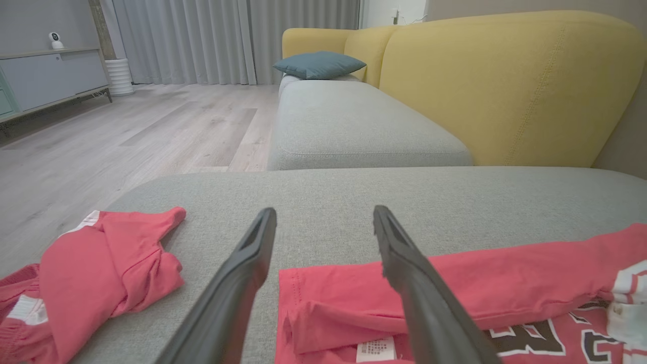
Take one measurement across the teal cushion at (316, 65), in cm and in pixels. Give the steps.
Actual size: about 65.0 cm
Opposite edges: (274, 65), (365, 65)
Size in pixels = 365 - 274 = 91 px
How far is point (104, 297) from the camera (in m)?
0.189
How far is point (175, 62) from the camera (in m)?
3.234
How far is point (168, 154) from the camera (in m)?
1.365
